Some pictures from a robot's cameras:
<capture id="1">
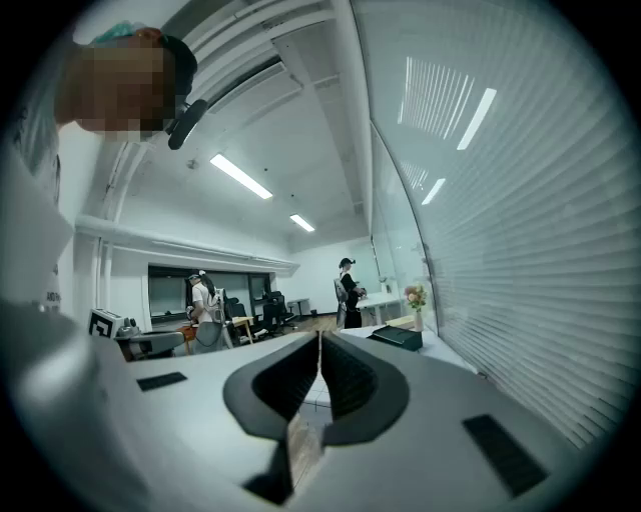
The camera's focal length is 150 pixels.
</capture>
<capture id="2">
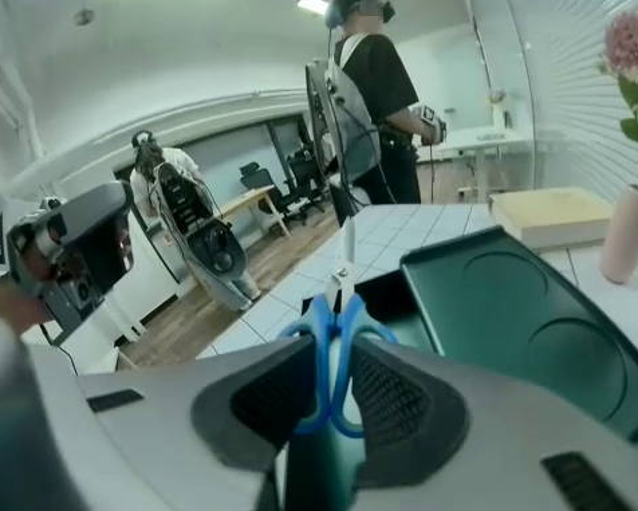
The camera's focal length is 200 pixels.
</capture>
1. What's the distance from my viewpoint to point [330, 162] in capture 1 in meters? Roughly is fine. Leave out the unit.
2.8
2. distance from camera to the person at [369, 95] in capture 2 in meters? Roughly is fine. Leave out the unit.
0.5
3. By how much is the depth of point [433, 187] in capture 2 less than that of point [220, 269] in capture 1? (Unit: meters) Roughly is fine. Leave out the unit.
0.6
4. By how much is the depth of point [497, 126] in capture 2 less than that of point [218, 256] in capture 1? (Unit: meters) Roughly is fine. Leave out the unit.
1.7
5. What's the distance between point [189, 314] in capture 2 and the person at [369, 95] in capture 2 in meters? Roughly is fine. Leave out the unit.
2.7
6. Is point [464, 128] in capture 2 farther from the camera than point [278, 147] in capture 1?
yes
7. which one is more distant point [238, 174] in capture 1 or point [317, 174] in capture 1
point [317, 174] in capture 1
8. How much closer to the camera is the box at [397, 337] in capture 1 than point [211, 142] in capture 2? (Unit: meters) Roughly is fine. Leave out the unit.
2.2
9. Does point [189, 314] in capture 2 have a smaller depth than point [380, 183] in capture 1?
no
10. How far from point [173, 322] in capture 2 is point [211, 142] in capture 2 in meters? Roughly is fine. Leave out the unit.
2.7
